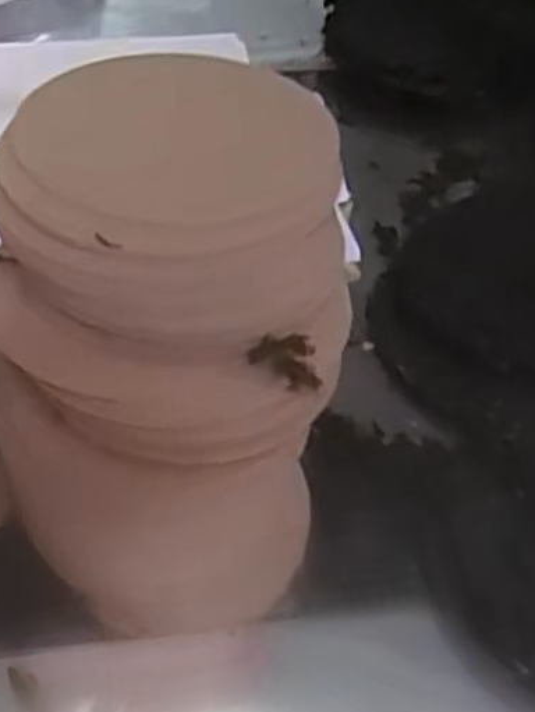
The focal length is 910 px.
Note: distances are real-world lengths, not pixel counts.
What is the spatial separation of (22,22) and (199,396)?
0.71 m

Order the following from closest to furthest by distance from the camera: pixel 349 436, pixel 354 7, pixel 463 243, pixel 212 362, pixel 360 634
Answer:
1. pixel 212 362
2. pixel 360 634
3. pixel 349 436
4. pixel 463 243
5. pixel 354 7

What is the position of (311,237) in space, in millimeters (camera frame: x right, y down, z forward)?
(17, -46, 359)

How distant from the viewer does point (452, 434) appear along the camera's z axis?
578 millimetres

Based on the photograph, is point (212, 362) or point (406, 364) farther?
point (406, 364)

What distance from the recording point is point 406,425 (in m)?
0.58

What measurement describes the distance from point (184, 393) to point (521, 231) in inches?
14.67

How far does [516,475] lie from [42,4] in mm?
715

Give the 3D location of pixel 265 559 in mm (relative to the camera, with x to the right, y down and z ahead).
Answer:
(-2, 99, 448)

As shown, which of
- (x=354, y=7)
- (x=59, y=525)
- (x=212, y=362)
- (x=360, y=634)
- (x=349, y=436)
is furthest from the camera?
(x=354, y=7)

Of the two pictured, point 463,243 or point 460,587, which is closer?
point 460,587

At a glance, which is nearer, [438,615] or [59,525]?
[59,525]

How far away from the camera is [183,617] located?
0.45 m

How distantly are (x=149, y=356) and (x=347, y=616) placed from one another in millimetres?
194

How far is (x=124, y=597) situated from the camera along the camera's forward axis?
0.44 metres

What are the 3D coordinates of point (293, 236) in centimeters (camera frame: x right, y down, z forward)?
(1.0, -4.7, 35.5)

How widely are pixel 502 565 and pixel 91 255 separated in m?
0.28

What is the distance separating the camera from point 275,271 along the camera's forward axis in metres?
0.35

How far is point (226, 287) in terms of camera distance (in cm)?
34.6

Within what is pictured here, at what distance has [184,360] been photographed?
364mm

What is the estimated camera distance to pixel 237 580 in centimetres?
45.1

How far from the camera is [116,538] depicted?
1.380 feet

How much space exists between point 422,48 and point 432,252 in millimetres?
412
